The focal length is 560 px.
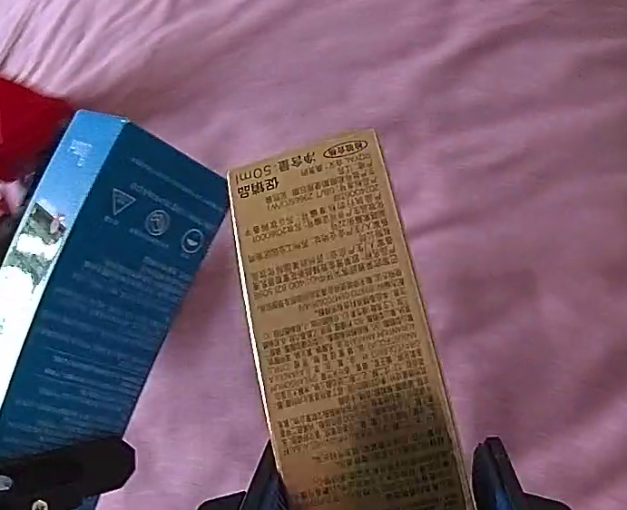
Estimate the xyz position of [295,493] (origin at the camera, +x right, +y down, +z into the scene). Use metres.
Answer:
(-0.004, 0.047, 0.104)

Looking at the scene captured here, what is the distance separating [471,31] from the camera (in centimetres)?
33.0

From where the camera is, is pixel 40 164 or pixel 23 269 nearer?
pixel 23 269

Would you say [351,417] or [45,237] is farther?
[45,237]

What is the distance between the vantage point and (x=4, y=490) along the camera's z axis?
4.94 inches

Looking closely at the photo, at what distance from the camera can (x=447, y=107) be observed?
1.038 ft

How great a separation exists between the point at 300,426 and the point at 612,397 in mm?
185

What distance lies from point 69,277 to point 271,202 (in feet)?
0.208

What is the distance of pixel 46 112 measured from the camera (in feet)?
1.417

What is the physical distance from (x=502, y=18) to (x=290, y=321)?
29.8cm

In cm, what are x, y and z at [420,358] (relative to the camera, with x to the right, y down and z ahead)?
(2.1, 2.0, 10.7)

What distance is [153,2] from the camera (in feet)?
1.631

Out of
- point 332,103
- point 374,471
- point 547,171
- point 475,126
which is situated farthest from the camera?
point 332,103

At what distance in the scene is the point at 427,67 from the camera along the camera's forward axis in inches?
13.09

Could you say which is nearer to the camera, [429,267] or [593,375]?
[593,375]

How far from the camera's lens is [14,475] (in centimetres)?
13.5

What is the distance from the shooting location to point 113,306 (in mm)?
154

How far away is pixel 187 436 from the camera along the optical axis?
0.304 m

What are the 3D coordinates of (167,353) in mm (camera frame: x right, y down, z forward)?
(-91, 59, 332)

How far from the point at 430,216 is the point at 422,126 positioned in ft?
0.196

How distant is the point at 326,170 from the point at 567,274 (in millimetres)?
181

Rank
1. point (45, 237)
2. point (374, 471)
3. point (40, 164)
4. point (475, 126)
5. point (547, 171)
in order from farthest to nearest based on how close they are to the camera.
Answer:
point (40, 164), point (475, 126), point (547, 171), point (45, 237), point (374, 471)

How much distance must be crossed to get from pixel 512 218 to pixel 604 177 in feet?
0.186
